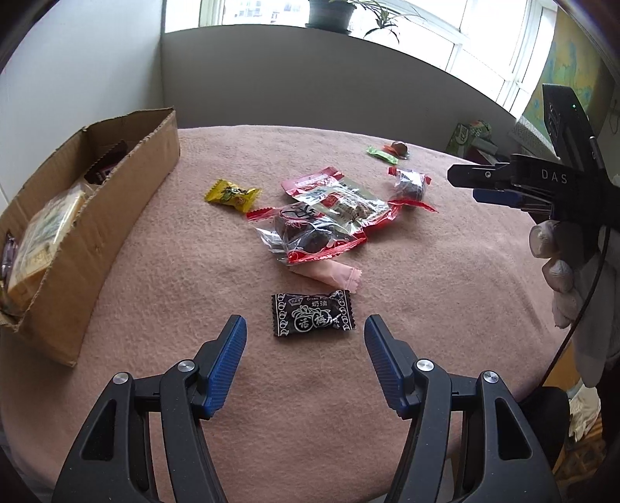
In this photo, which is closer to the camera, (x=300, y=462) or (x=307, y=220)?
(x=300, y=462)

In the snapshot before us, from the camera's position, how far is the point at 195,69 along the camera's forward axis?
0.470 meters

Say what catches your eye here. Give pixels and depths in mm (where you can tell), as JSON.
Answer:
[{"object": "red-and-white pouch", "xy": [333, 194], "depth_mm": 210}, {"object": "cardboard box", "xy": [97, 217]}, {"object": "black candy packet", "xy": [313, 314], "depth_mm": 138}, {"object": "yellow candy", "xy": [231, 194], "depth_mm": 195}, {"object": "pink wrapper", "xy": [329, 276], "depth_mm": 161}]

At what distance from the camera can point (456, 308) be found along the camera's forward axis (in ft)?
0.545

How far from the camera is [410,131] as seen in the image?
75.4 cm

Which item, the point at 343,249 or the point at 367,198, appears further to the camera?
the point at 367,198

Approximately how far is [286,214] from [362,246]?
0.069m

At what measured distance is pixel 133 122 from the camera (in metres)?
0.192

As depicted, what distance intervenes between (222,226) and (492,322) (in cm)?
25.0

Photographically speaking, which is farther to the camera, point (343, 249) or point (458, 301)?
point (458, 301)

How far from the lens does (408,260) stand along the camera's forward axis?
189 mm

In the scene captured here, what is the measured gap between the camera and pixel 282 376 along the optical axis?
121 mm

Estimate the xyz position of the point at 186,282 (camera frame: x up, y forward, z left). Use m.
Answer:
(-0.016, 0.145, 0.079)

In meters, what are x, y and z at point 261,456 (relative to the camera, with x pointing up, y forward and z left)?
(-0.103, 0.091, 0.023)

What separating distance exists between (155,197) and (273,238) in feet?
0.422

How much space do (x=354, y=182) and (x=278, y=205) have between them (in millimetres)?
93

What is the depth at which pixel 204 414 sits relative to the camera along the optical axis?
0.061m

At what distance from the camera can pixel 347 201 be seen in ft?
0.662
